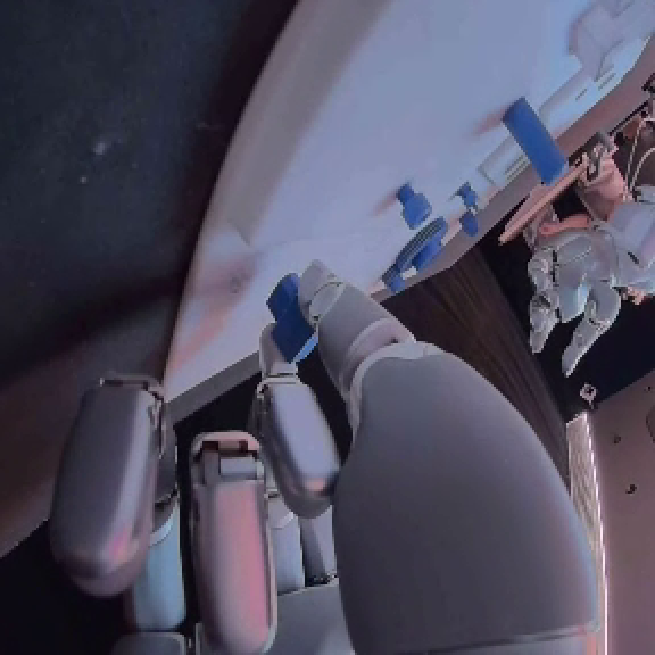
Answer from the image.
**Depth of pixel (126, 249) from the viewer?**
Roughly 0.3 ft.

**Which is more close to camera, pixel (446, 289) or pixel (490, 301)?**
Pixel (446, 289).

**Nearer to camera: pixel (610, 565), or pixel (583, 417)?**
Pixel (610, 565).

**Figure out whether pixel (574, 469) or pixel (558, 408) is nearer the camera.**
Pixel (574, 469).

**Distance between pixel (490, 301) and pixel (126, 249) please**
Roughly 7.9 ft.

